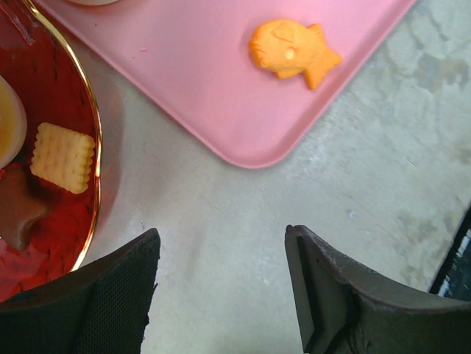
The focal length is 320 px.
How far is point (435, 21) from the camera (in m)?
0.233
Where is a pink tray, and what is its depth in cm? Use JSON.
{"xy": [171, 42], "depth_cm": 20.1}
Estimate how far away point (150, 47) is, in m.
0.199
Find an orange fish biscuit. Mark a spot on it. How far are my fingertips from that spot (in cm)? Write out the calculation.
Where the fingertips would meet: pixel (227, 233), depth ≈ 14.8 cm
Orange fish biscuit: pixel (291, 51), depth ≈ 20.0 cm
Forward = object depth - fingertip depth = 20.0 - 14.8 = 5.2 cm
Right of the fingertips ≈ 3.7 cm
Down from the fingertips ≈ -10.6 cm
Distance = √(forward² + right² + down²) = √(5.2² + 3.7² + (-10.6)²) = 12.4 cm
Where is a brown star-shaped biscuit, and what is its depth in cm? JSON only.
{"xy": [9, 209], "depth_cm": 18.5}
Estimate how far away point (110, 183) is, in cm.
20.8
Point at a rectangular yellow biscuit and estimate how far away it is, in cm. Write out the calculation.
Position in the image: (63, 147)
Opposite edges: (56, 184), (69, 130)
Span in the image = √((69 - 56)² + (184 - 130)²) = 56 px
Physical span ≈ 3.2 cm
Distance = focal length × physical span / span in the image = 320 × 3.2 / 56 = 18.3 cm
